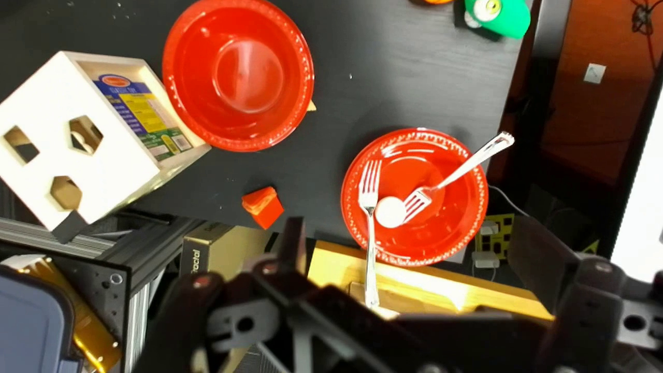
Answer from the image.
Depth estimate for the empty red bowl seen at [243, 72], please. About 48.1 centimetres.
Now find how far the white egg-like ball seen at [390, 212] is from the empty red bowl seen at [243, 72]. About 26.0 centimetres.
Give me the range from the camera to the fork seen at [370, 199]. About 46.7 centimetres.
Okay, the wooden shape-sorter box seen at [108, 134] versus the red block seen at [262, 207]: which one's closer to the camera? The wooden shape-sorter box.
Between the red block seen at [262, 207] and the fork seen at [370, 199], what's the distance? About 13.7 centimetres.
